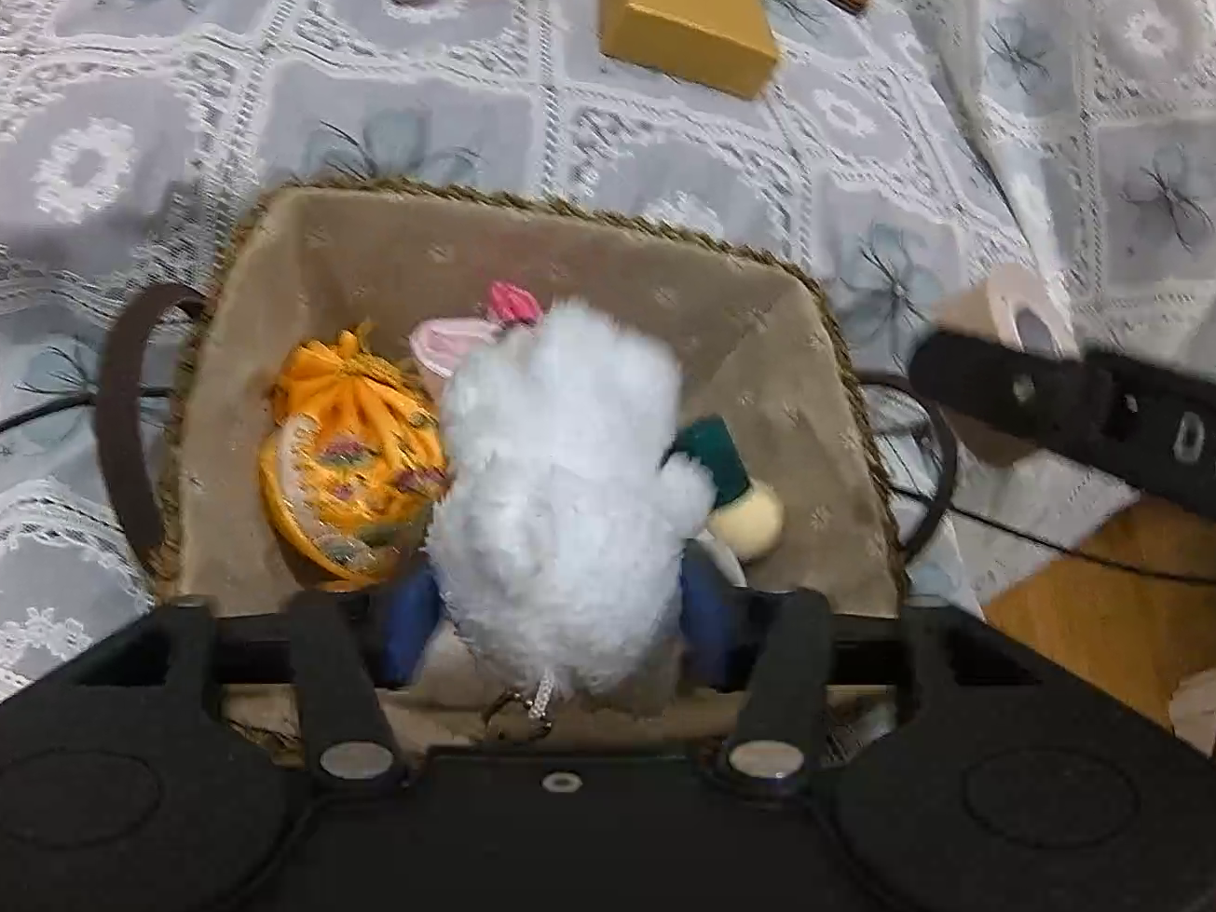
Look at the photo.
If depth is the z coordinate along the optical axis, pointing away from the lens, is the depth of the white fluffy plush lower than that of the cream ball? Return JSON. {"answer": "yes"}
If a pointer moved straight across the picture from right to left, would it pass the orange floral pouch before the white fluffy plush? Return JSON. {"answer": "no"}
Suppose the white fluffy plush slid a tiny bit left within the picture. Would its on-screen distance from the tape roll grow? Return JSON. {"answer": "yes"}
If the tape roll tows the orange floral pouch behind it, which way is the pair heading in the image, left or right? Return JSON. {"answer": "right"}
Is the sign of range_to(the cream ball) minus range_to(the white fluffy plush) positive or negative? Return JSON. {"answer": "positive"}
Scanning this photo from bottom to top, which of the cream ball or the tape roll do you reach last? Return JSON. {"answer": "the tape roll"}
